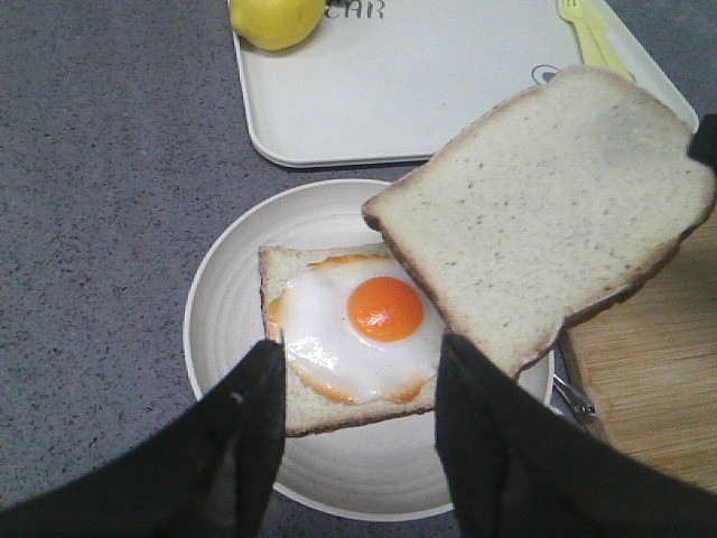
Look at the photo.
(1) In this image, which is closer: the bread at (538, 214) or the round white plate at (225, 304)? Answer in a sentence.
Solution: Comparing the bread at (538, 214) and the round white plate at (225, 304), the smaller distance from the camera belongs to the bread.
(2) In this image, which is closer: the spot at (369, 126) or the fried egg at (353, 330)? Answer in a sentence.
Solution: Comparing the spot at (369, 126) and the fried egg at (353, 330), the smaller distance from the camera belongs to the fried egg at (353, 330).
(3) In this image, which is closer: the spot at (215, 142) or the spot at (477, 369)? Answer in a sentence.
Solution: Comparing the spot at (215, 142) and the spot at (477, 369), the smaller distance from the camera belongs to the spot at (477, 369).
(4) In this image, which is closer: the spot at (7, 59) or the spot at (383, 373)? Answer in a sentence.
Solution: Comparing the spot at (7, 59) and the spot at (383, 373), the smaller distance from the camera belongs to the spot at (383, 373).
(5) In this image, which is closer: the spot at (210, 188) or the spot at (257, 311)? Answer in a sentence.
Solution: Comparing the spot at (210, 188) and the spot at (257, 311), the smaller distance from the camera belongs to the spot at (257, 311).
